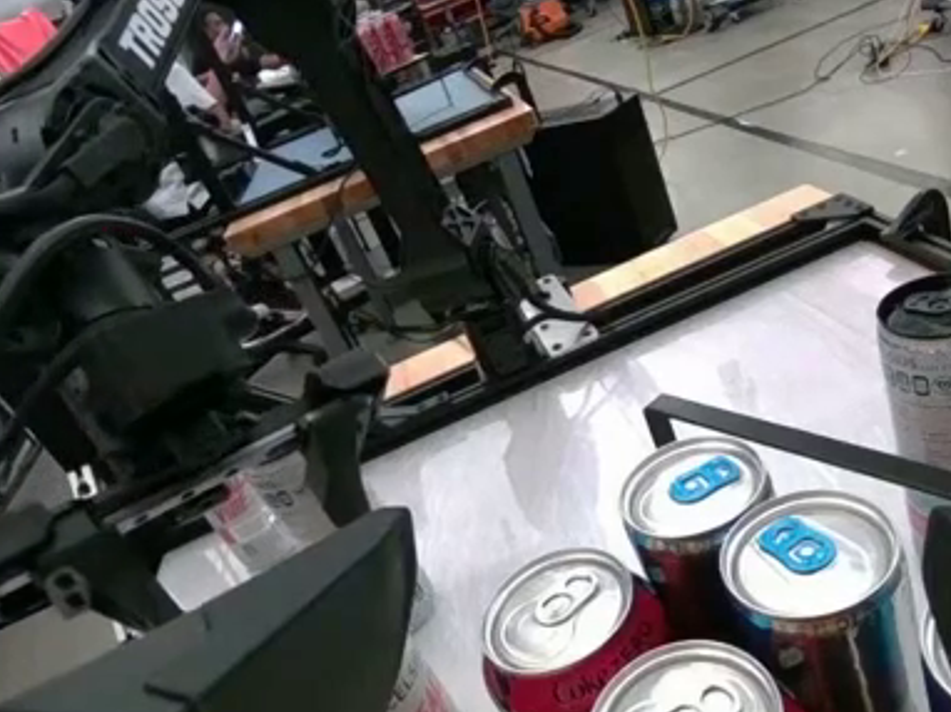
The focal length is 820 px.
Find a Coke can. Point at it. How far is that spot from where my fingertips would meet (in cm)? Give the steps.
Where the fingertips would meet: at (676, 555), depth ≈ 10.9 cm
Coke can: at (695, 484), depth ≈ 27.7 cm
Ahead = object depth − fingertip depth = 27.7 − 10.9 = 16.8 cm
Right of the fingertips ≈ 2.3 cm
Down from the fingertips ≈ 0.4 cm
Straight-line distance = √(ahead² + right² + down²) = √(16.8² + 2.3² + 0.4²) = 17.0 cm
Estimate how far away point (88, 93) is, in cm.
35.2
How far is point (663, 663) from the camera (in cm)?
23.2
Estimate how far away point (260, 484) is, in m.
0.46
